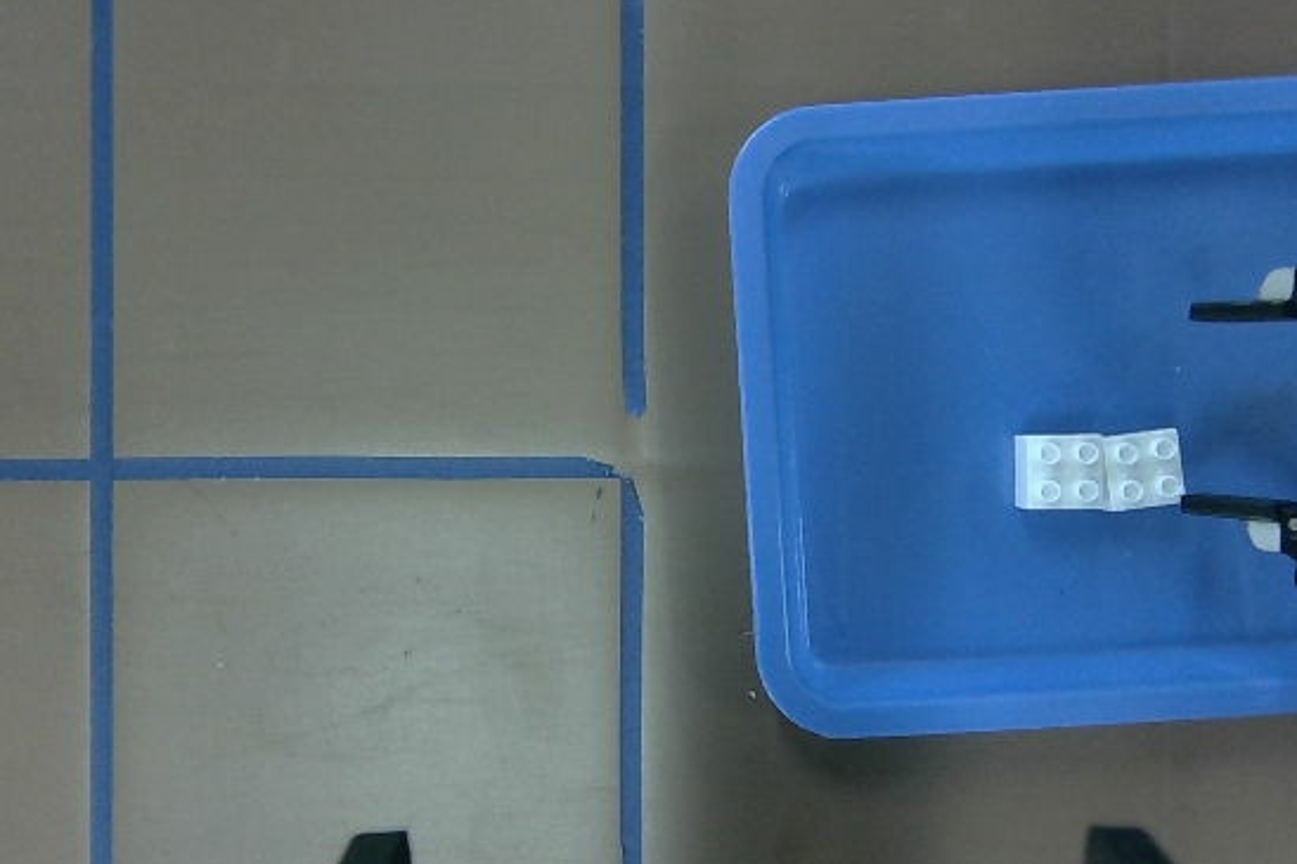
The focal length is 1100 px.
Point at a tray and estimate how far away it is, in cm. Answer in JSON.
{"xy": [758, 467], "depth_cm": 46.0}
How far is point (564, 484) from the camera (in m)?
0.49
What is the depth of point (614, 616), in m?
0.49
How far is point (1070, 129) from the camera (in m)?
0.46
